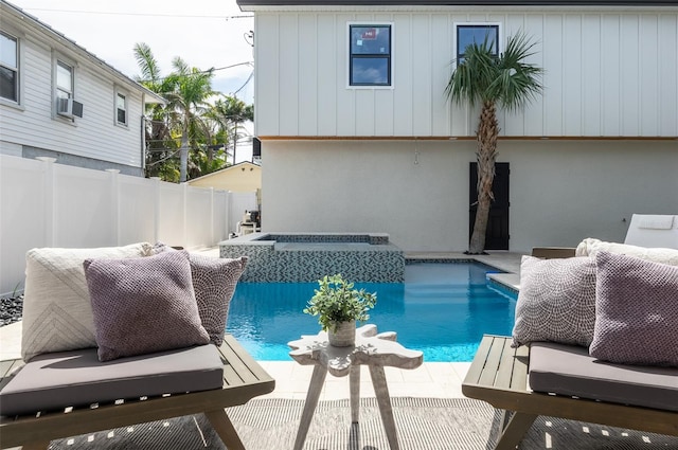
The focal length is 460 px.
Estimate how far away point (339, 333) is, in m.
2.287
